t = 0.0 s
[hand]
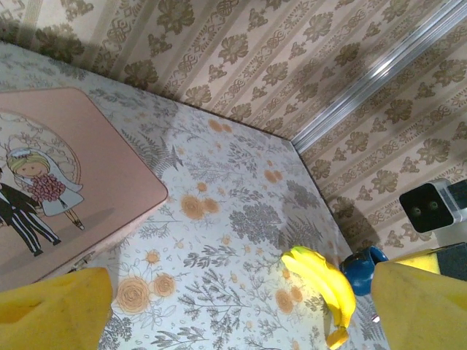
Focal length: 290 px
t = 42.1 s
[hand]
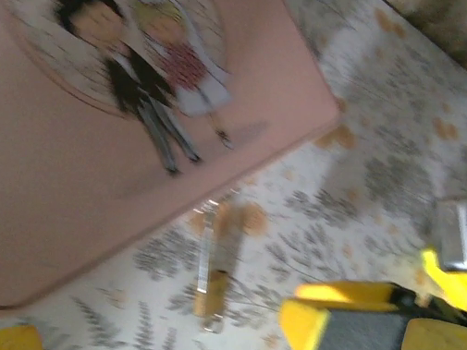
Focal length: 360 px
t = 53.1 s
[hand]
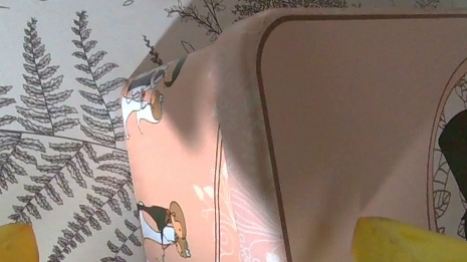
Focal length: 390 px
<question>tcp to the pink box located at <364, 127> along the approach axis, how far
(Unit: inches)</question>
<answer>approximately 0.9 inches</answer>
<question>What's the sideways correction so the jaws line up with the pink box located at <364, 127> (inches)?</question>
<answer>1.8 inches right</answer>
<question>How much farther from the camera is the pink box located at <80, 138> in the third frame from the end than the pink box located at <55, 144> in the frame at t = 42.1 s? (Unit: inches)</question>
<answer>6.1 inches</answer>
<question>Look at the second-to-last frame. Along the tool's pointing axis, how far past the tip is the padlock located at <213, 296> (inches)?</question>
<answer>approximately 5.5 inches</answer>
